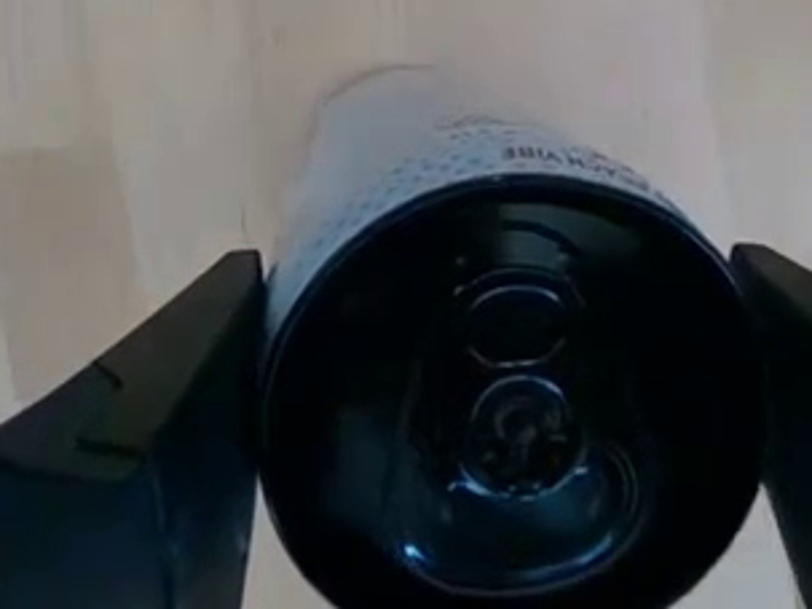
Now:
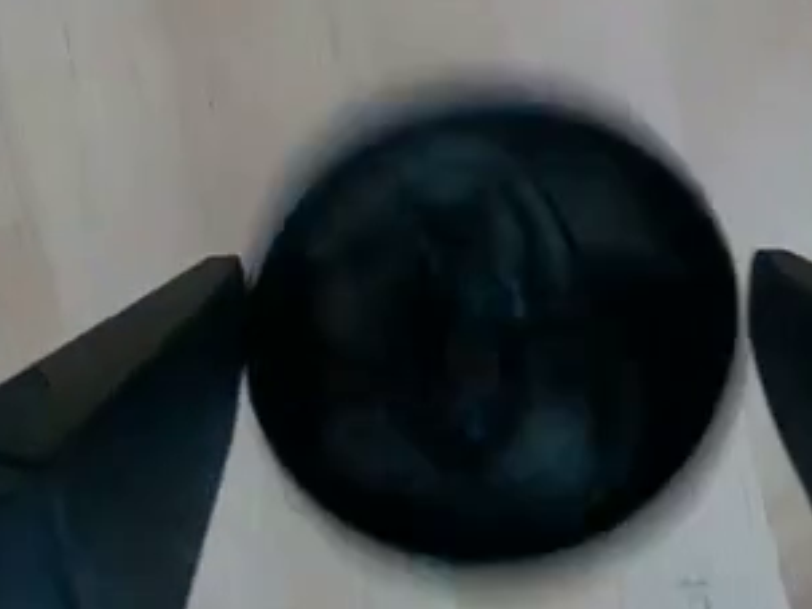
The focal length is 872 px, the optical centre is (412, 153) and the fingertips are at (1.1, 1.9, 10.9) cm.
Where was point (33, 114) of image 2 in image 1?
[110, 43]
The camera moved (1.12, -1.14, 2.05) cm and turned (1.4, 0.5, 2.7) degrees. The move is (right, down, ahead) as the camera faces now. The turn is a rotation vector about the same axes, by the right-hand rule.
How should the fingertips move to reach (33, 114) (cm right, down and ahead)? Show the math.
Same point in image 1: (110, 43)
Lens distortion: small
Without the rotation = (110, 43) rotated by (-1.4, -0.5, -2.7) degrees = (98, 79)
Shift in x = 98 − 33 = 65 px
Pixels from centre = 98 − 412 = -314 px
Depth = (focal length × move right − pixels from centre × move ahead) ÷ shift = (872 × 1.12 − (-314) × 2.05) ÷ 65 = (976.64 − (-643.7)) ÷ 65 = 1620.34 ÷ 65 = 24.9 cm
Right of the camera = (x − centre x) × depth ÷ focal length = (33 − 412) × 24.9 ÷ 872 = -10.8 cm
Down from the camera = (y − centre y) × depth ÷ focal length = (114 − 153) × 24.9 ÷ 872 = -1.1 cm
From the fingertips = (right, down, depth) − fingertips = (-10.8, -1.1, 24.9) − (1.1, 1.9, 10.9) = (-11.9, -3.0, 14.0) cm
Would the fingertips close on that exact spot? no
